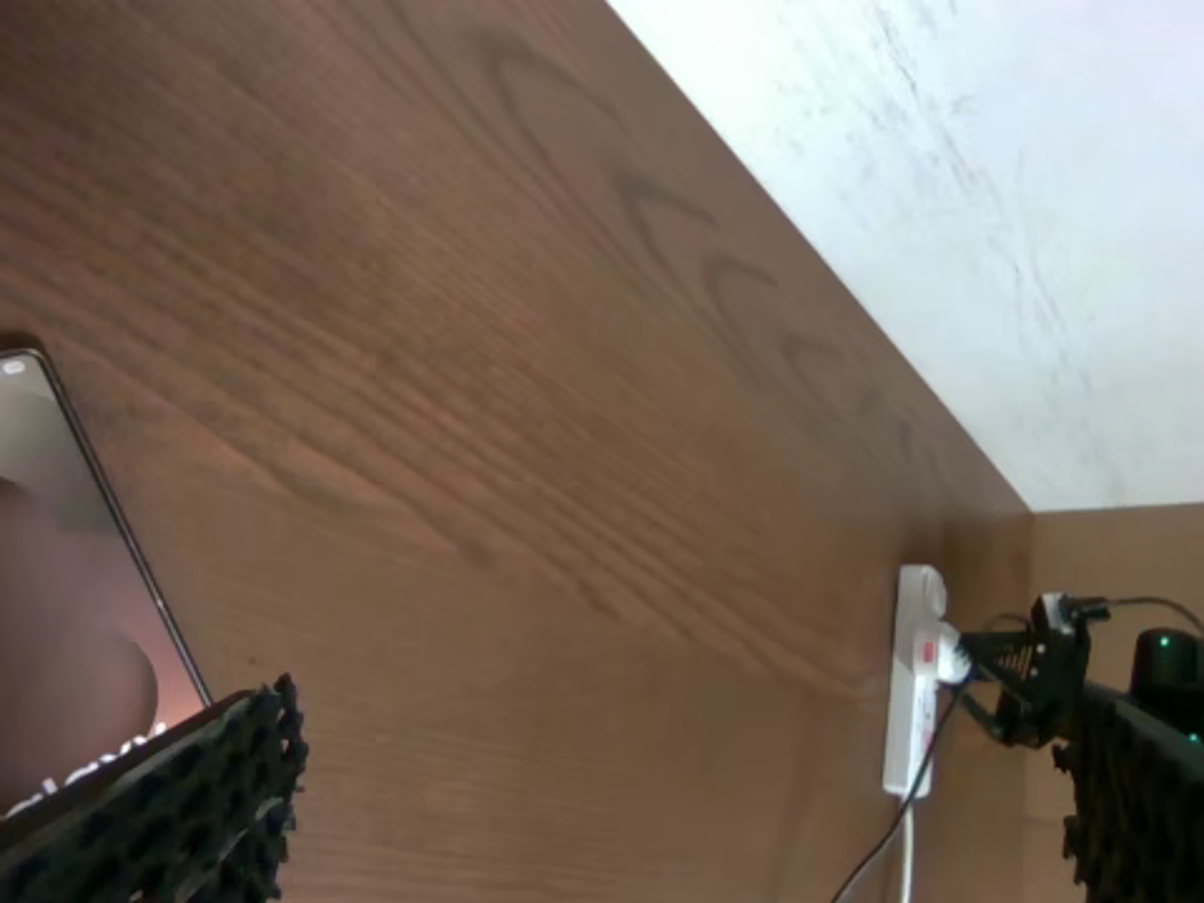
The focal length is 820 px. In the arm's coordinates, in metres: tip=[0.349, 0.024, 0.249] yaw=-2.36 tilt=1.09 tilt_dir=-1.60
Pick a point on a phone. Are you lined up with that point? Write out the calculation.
Phone: pixel (48, 675)
Where the gripper would land if lowered straight down: (7, 662)
Error right in the image ≈ 0.010 m
Error up in the image ≈ -0.004 m
Image right, in the arm's axes = (cos(yaw), sin(yaw)) = (cos(-2.36), sin(-2.36)) = (-0.710, -0.704)
Image up, in the arm's axes = (-sin(yaw), cos(yaw)) = (0.704, -0.710)
Move = error right · image right + error up · image up = 0.010 · (-0.710, -0.704) + (-0.004) · (0.704, -0.710) = (-0.010, -0.004) m
Goal = tip + move = (0.349, 0.024) + (-0.010, -0.004) = (0.339, 0.020) m
Distance to move = √((-0.010)² + (-0.004)²) = 0.011 m
Lined up (within 0.02 m)? 0.011 < 0.02, so yes
